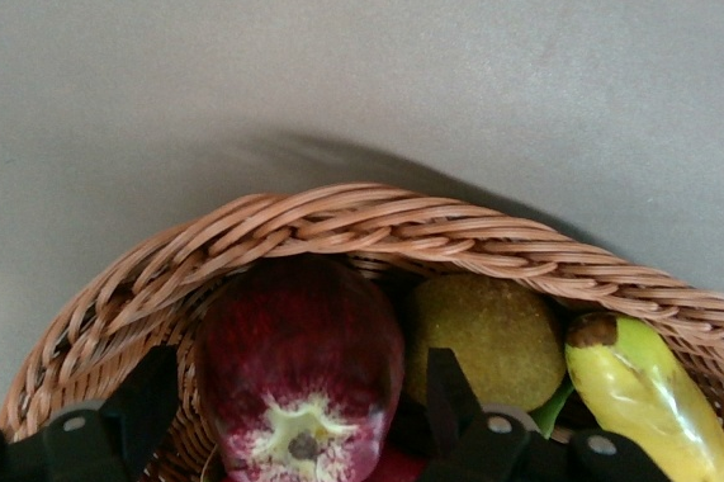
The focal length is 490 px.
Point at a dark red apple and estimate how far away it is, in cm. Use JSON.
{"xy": [297, 362], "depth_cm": 13.5}
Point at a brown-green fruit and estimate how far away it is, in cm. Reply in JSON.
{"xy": [487, 330], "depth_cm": 17.5}
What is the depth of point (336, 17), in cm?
17.9
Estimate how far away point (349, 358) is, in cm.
13.9
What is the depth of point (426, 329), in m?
0.178
